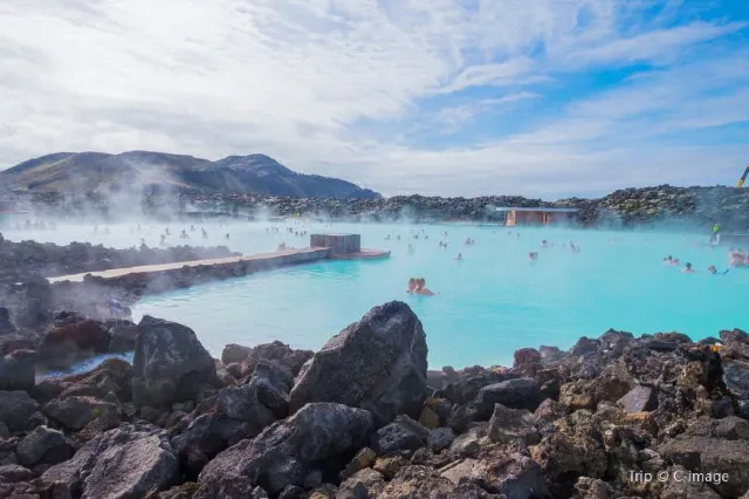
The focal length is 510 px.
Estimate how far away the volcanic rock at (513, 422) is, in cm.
282.8
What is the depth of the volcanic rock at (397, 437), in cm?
285.5
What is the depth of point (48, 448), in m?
2.94
